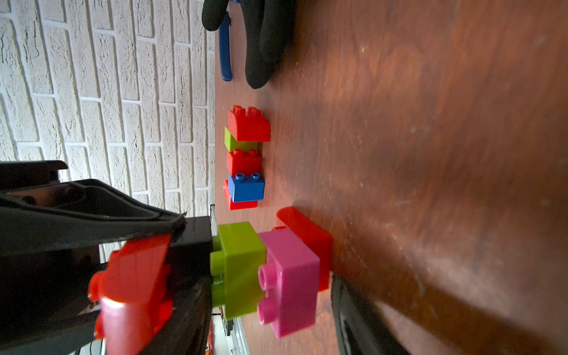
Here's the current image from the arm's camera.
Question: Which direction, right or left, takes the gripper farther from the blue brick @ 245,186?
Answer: Right

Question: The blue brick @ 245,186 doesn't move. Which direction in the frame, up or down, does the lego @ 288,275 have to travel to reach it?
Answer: Up

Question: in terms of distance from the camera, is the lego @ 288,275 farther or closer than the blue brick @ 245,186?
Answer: Closer

